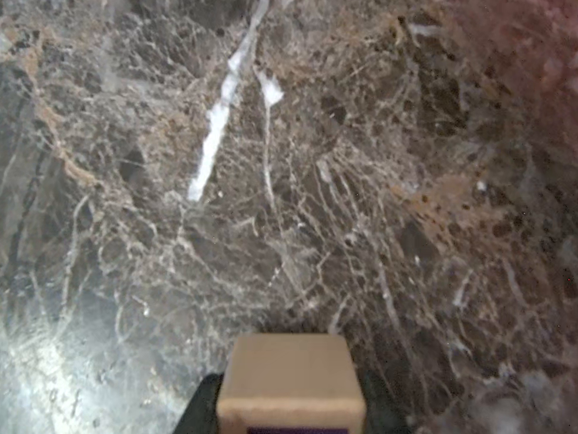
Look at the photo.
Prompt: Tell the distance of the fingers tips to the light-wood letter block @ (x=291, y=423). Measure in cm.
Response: Estimated at 1.8cm.

